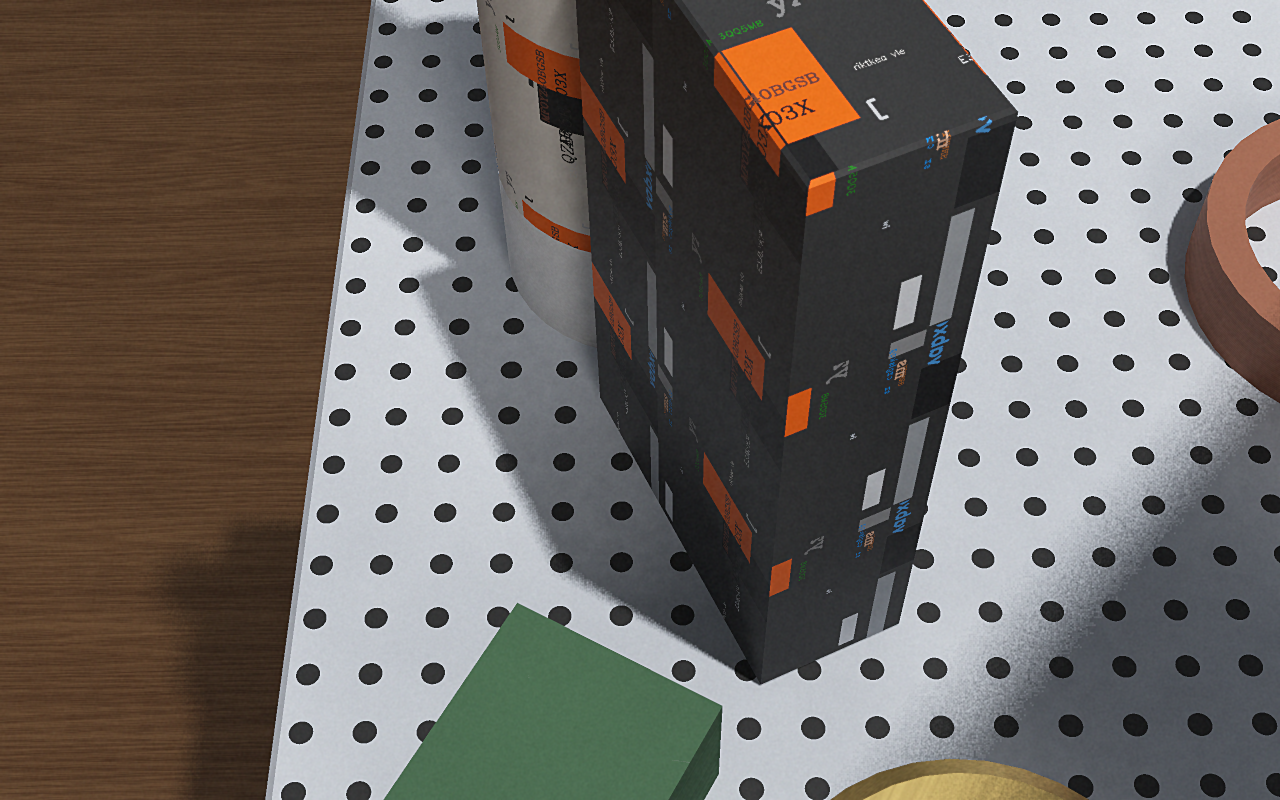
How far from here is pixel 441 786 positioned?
1.135ft

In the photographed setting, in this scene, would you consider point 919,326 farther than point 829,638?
No

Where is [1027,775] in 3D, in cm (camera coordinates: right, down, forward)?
(6.0, 5.8, 25.8)

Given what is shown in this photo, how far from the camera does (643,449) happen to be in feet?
1.383

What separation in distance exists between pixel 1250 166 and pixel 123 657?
1084mm

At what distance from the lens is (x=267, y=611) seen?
4.455 ft

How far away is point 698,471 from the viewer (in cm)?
37.9

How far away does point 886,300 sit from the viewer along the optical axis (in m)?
0.291

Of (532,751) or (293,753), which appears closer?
(532,751)

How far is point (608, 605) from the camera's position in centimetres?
41.1

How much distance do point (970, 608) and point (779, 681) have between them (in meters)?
0.051

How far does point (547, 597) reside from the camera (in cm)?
41.3

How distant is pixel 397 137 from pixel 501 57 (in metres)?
0.122

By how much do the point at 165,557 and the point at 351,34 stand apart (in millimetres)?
633

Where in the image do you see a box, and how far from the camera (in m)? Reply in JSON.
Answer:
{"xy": [787, 287], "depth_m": 0.281}

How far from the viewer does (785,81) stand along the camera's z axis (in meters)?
0.269

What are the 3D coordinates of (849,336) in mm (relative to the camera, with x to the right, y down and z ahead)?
(37, -11, 295)

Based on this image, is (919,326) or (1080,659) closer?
(919,326)
